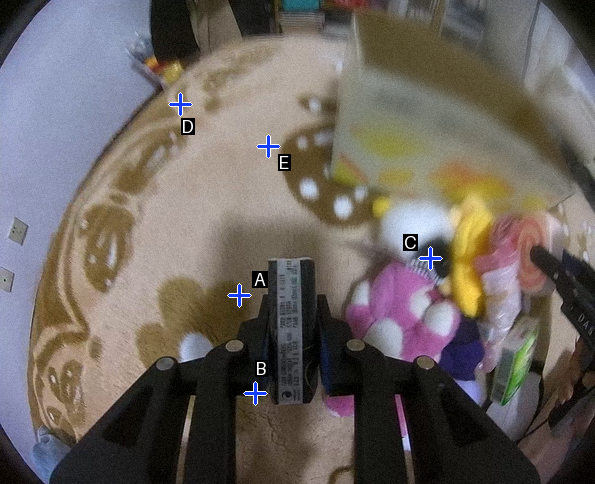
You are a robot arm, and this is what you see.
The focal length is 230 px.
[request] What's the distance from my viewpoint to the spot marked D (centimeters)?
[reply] 25.7 cm
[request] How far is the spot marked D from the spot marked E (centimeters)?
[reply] 18.4 cm
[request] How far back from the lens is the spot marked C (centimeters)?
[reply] 13.3 cm
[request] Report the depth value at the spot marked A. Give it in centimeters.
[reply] 16.1 cm
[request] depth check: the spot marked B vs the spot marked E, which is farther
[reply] The spot marked E
